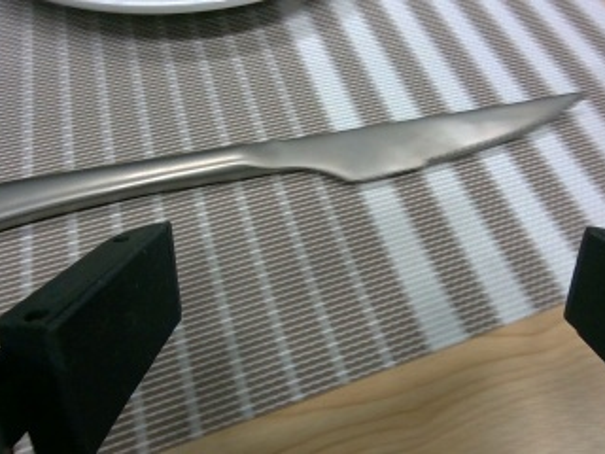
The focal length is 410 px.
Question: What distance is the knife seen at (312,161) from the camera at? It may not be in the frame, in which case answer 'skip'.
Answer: 0.135 metres.

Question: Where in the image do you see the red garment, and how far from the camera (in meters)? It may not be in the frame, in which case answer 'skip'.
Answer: skip

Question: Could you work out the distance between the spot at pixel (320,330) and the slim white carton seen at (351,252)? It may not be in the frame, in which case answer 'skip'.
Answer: skip

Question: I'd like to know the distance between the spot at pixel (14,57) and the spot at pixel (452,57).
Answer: 0.172 metres.

